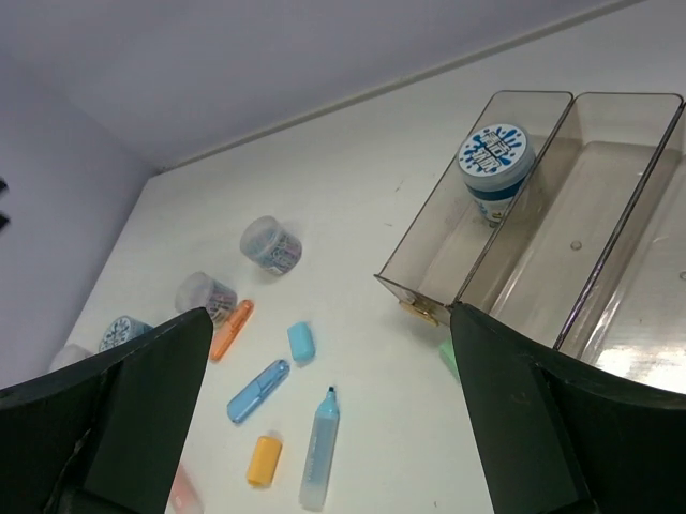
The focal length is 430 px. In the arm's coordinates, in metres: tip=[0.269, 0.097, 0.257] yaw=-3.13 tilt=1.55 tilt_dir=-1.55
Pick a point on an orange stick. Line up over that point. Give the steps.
Orange stick: pixel (225, 336)
Spot straight below the gripper: (510, 457)
Error right in the image ≈ -0.301 m
Error up in the image ≈ 0.178 m
Image right, in the arm's axes = (cos(yaw), sin(yaw)) = (cos(-3.13), sin(-3.13)) = (-1.000, -0.012)
Image up, in the arm's axes = (-sin(yaw), cos(yaw)) = (0.012, -1.000)
Move = error right × image right + error up × image up = -0.301 × (-1.000, -0.012) + 0.178 × (0.012, -1.000) = (0.303, -0.174) m
New position = tip + move = (0.269, 0.097) + (0.303, -0.174) = (0.572, -0.077) m
Length of the move = √(0.303² + (-0.174)²) = 0.349 m
Already lined up (within 0.02 m)? 0.349 ≥ 0.02, so no
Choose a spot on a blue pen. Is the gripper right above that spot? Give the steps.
Blue pen: pixel (268, 380)
Spot straight below the gripper: (510, 457)
Error right in the image ≈ -0.226 m
Error up in the image ≈ 0.105 m
Image right, in the arm's axes = (cos(yaw), sin(yaw)) = (cos(-3.13), sin(-3.13)) = (-1.000, -0.012)
Image up, in the arm's axes = (-sin(yaw), cos(yaw)) = (0.012, -1.000)
Move = error right × image right + error up × image up = -0.226 × (-1.000, -0.012) + 0.105 × (0.012, -1.000) = (0.227, -0.102) m
New position = tip + move = (0.269, 0.097) + (0.227, -0.102) = (0.496, -0.005) m
Length of the move = √(0.227² + (-0.102)²) = 0.249 m
Lined up (within 0.02 m)? 0.249 ≥ 0.02, so no
